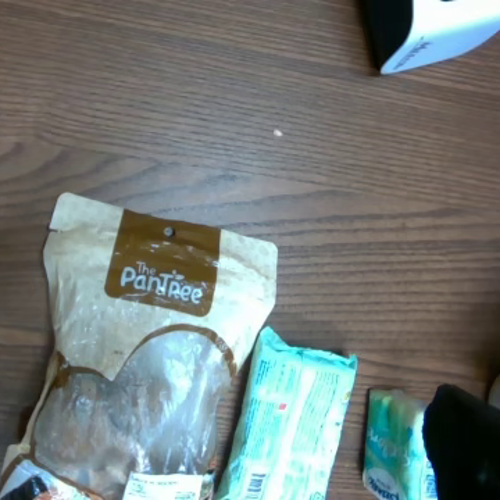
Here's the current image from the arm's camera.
(1) Is the PanTree snack pouch at pixel (164, 284) located on the left relative to the gripper in this image?
Solution: Yes
(2) how far do the fingers have to go forward to get to the teal packet at pixel (300, 384)
A rough figure will do. Answer in a sentence.
Solution: Counting only the direction the gripper points, the teal packet at pixel (300, 384) is ahead of the jaw tips by 16 cm.
(3) How far must I push the gripper forward so the fingertips line up with the PanTree snack pouch at pixel (164, 284)? A rough figure will do. Answer in a sentence.
Solution: The approach depth from the fingertips to the PanTree snack pouch at pixel (164, 284) is about 18 cm.
(4) Does the teal packet at pixel (300, 384) appear on the right-hand side relative to the gripper?
Solution: Yes
